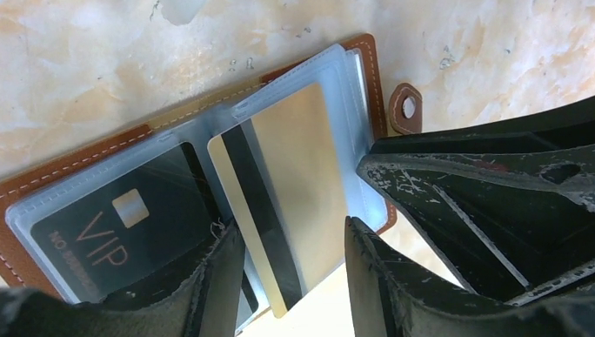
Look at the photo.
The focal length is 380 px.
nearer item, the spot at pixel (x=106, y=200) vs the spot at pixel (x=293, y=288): The spot at pixel (x=106, y=200)
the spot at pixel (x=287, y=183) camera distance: 146 mm
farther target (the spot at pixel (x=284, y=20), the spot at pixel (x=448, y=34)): The spot at pixel (x=448, y=34)
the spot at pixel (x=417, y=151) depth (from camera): 153 mm
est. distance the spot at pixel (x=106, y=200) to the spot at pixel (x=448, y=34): 178 mm
